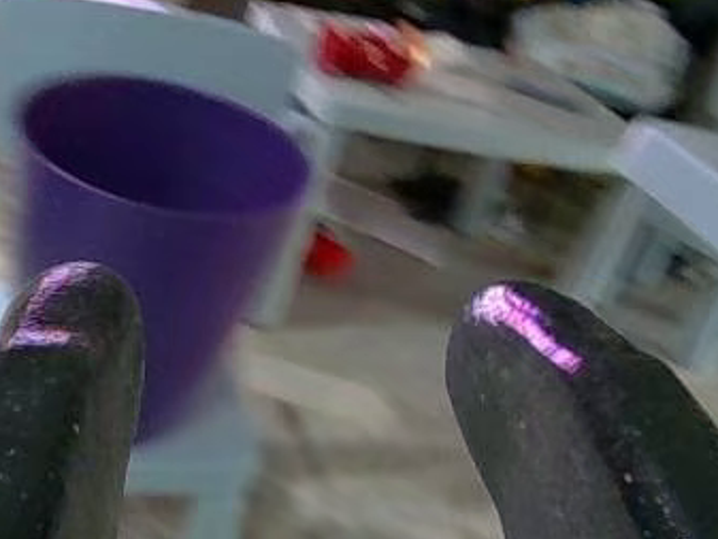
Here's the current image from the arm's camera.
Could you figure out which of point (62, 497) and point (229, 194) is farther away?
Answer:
point (229, 194)
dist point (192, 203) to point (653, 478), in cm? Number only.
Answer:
84.6
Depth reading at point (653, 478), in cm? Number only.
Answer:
6.8
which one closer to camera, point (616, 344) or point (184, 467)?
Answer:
point (616, 344)
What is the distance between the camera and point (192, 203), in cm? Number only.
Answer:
88.7
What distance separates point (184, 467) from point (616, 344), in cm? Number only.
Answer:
79.9
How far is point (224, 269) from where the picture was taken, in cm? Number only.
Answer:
78.0
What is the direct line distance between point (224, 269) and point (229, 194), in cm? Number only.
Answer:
12.1
